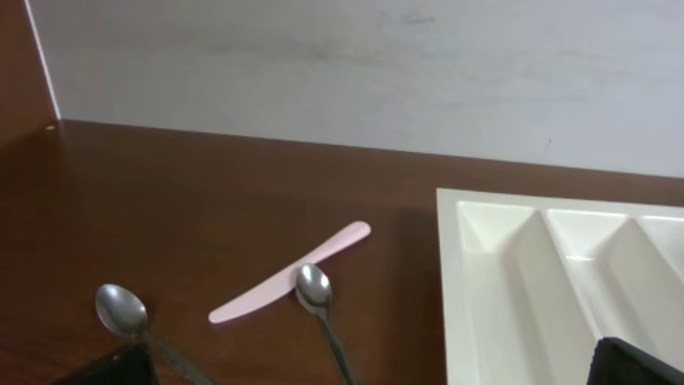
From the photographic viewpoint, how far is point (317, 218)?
46.9 centimetres

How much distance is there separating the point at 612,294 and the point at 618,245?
1.94 inches

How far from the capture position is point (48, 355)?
31.7 cm

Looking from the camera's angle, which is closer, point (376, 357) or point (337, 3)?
point (376, 357)

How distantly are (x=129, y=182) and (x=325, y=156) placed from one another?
22.9cm

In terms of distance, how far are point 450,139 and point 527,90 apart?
112 millimetres

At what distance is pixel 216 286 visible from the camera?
1.241ft

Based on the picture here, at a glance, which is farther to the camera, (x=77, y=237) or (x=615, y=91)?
(x=615, y=91)

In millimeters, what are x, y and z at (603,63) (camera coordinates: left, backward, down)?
(-309, -522, -153)

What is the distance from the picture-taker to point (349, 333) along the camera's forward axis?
13.04 inches

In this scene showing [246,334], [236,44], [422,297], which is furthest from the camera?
[236,44]

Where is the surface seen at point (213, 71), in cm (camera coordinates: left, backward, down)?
(16.9, -62.9, -16.0)

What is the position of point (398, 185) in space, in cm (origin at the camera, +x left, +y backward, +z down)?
(-6.6, -53.2, -0.8)

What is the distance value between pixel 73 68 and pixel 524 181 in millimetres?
630

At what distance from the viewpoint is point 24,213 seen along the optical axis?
0.48 metres

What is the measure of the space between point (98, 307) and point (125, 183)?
0.23 metres

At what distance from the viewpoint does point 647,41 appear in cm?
50.2

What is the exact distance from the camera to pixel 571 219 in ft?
1.29

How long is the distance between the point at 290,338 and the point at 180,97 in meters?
0.44

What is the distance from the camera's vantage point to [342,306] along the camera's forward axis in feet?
1.17

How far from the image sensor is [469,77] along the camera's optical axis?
1.843 feet

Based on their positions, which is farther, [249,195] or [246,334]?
[249,195]

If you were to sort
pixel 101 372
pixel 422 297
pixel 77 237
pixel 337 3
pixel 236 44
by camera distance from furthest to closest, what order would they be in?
pixel 236 44
pixel 337 3
pixel 77 237
pixel 422 297
pixel 101 372
